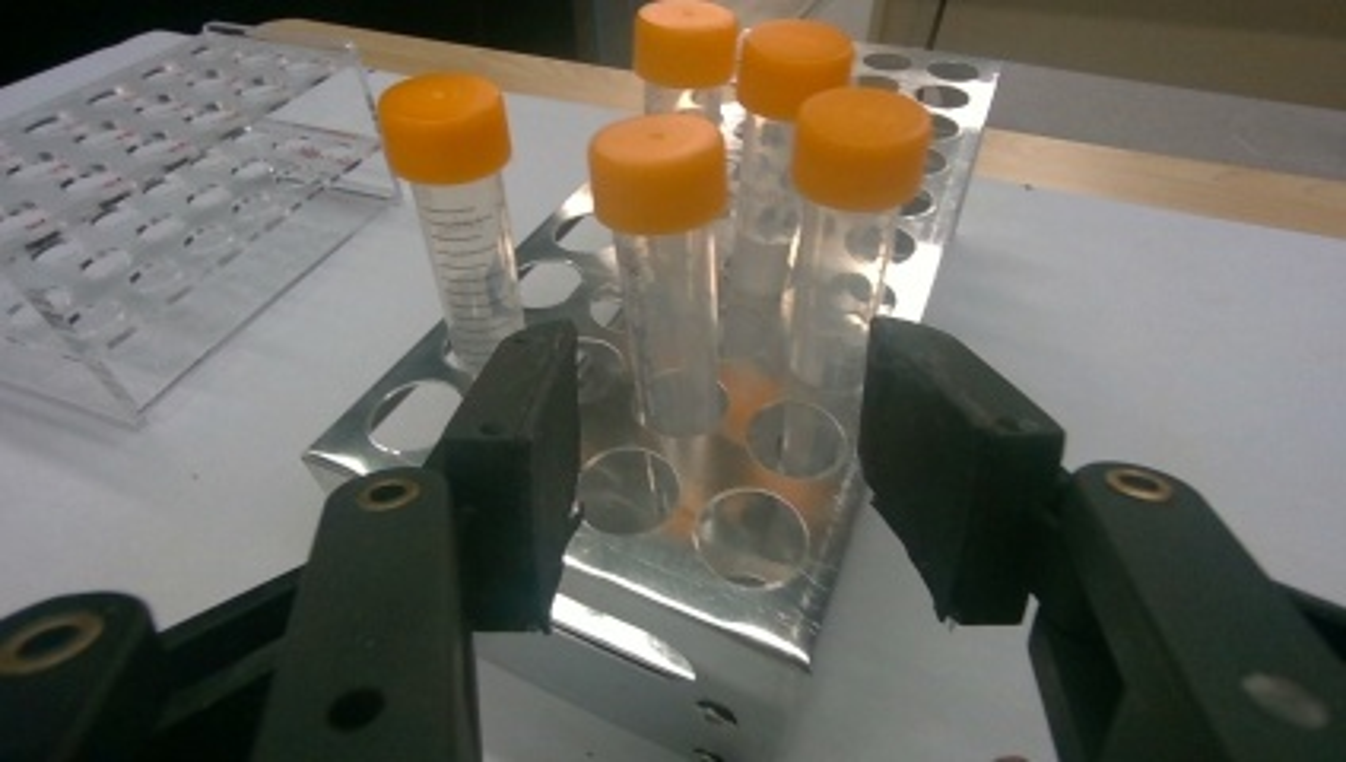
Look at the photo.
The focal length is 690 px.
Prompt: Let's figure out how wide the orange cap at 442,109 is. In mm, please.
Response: About 20 mm.

